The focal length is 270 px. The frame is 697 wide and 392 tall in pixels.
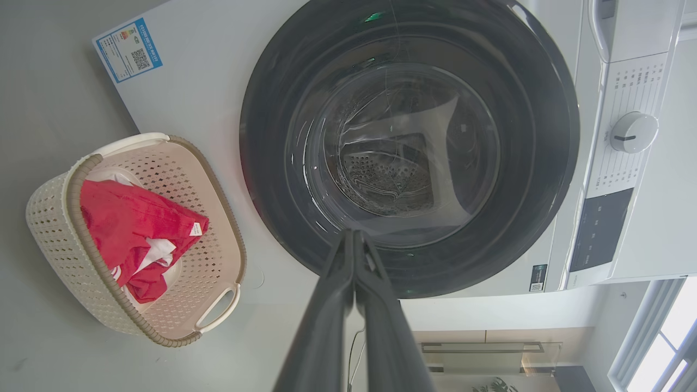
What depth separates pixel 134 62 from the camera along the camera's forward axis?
375mm

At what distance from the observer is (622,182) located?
354 mm

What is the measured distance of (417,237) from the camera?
1.536 feet

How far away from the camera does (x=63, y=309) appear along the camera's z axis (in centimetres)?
34.4

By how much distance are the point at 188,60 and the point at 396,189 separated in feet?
1.220

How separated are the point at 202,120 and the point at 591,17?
1.679 ft

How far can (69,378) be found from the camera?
0.337 m

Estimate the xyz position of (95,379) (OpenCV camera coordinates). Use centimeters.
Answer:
(-37.0, 24.4, 36.6)

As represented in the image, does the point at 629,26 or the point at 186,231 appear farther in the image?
the point at 186,231

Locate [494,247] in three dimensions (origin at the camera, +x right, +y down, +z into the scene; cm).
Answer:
(21.8, 5.4, 39.8)

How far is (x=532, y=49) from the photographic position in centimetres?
28.2

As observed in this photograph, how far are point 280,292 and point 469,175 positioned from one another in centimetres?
43.6

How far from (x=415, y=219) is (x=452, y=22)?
290mm

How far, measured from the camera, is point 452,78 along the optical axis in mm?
360

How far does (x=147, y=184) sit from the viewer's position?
43.4cm

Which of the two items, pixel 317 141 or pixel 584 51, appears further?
pixel 317 141

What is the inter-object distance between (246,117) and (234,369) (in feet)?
2.056

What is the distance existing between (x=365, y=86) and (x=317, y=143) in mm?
116

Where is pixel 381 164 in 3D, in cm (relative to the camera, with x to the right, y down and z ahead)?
(5.6, -8.1, 45.7)

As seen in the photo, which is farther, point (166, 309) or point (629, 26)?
point (166, 309)

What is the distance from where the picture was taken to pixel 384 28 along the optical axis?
0.320 m
